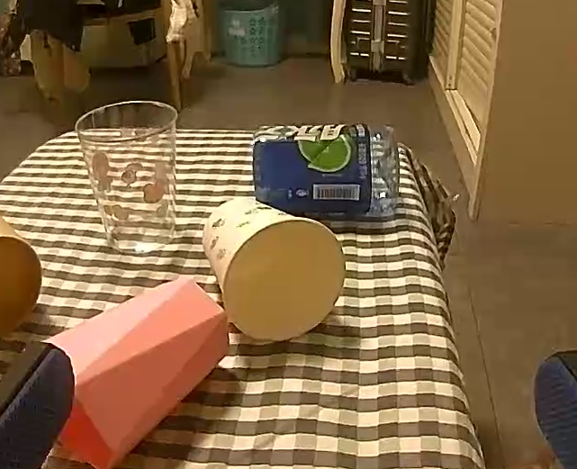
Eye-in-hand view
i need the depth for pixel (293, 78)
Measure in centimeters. Maybe 234.0 cm.
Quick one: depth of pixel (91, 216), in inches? 16.9 in, roughly.
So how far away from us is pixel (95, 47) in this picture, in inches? Maybe 90.1 in.
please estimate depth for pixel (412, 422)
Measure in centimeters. Roughly 25.5 cm from the viewpoint.
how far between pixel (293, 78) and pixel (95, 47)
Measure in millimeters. Estimated: 909 mm.
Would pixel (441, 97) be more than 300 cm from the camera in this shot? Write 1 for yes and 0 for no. 0
